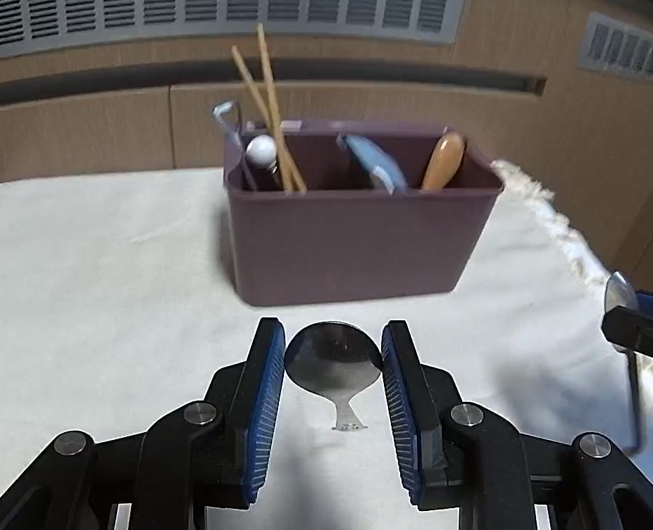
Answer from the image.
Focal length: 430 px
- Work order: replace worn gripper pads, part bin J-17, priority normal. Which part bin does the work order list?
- The work order lists part bin J-17.
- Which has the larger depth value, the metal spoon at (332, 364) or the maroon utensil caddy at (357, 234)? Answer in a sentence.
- The maroon utensil caddy is deeper.
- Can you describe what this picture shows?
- A gripper with blue ridged pads is at a metal spoon above a white cloth, with a dark purple bin of utensils behind it and wood-look panels in the background.
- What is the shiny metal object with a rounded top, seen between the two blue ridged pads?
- It is a metal spoon.
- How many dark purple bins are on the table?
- Just one.
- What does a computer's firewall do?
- It filters network traffic to block unwanted connections.
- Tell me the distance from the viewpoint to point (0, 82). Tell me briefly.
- Estimated at 29.9 centimeters.
